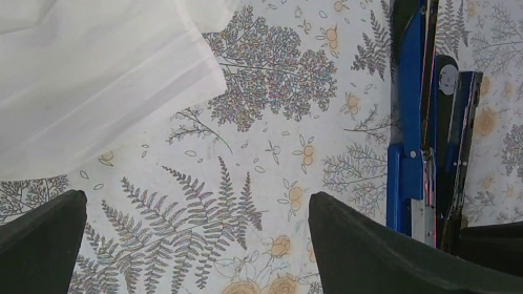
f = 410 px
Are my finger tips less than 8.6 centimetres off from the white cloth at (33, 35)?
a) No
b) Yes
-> a
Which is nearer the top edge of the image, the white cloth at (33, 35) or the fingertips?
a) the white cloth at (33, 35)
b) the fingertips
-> a
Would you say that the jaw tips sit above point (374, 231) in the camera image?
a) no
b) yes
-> b
